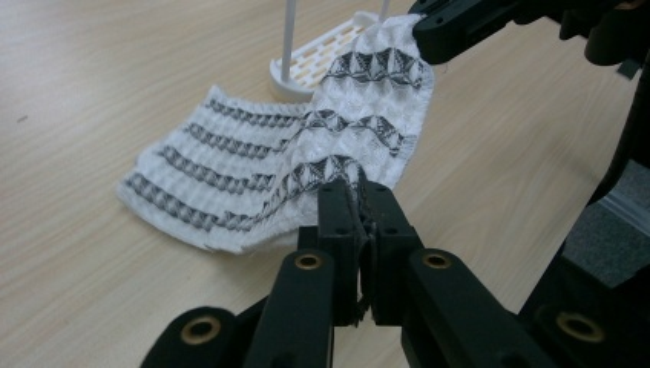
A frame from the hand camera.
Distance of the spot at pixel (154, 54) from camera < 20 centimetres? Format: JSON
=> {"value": false}
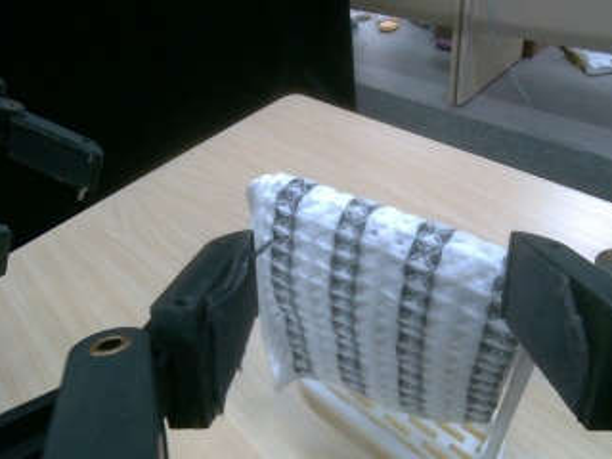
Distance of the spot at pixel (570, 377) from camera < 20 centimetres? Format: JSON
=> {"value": true}
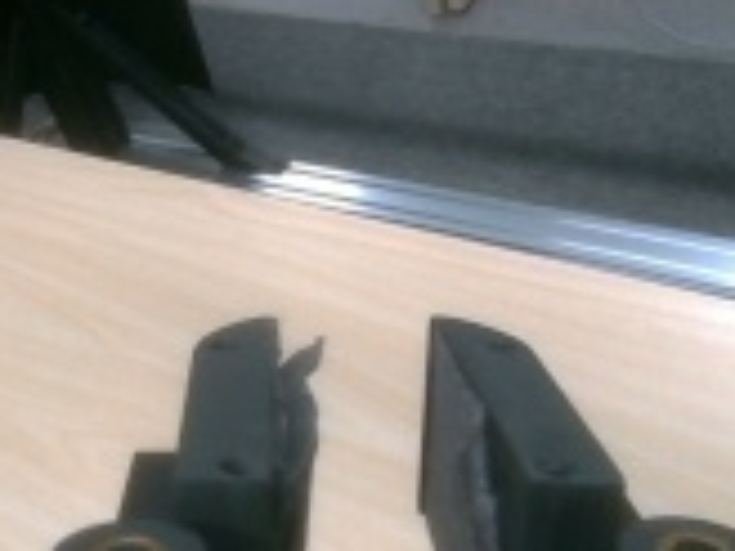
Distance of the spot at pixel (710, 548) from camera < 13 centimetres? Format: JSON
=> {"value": true}
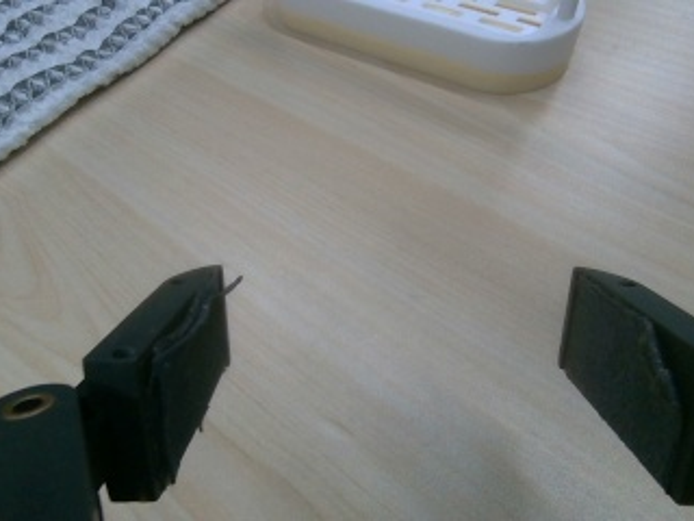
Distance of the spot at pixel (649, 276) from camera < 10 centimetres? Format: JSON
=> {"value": false}
